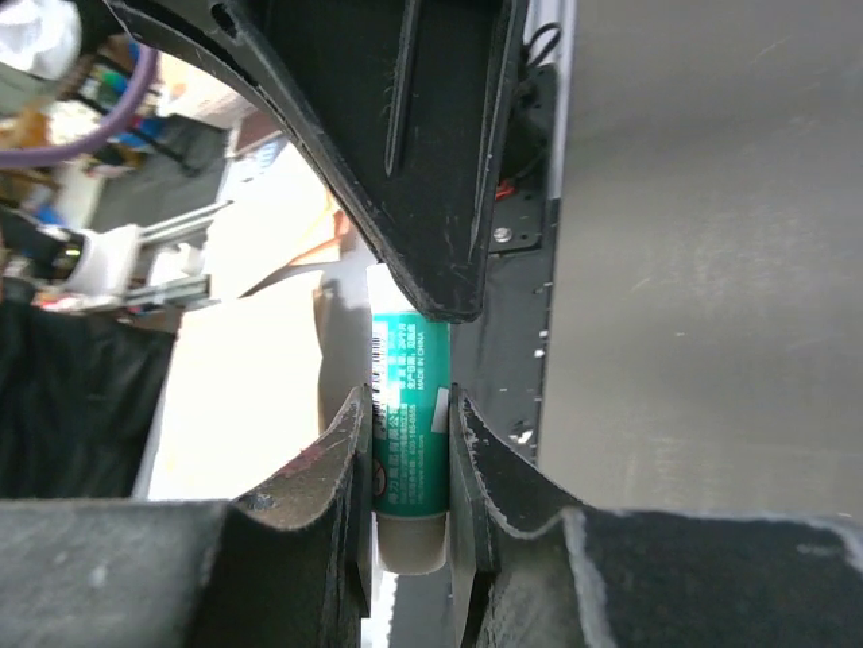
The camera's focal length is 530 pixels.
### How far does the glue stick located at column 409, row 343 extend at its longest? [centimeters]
Around 6.4 cm, longest side.

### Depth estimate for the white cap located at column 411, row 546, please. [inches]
4.8 in, roughly.

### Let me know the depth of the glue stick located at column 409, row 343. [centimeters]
It's about 12.1 cm away.

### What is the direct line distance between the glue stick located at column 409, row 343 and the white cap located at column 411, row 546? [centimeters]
Around 4.7 cm.

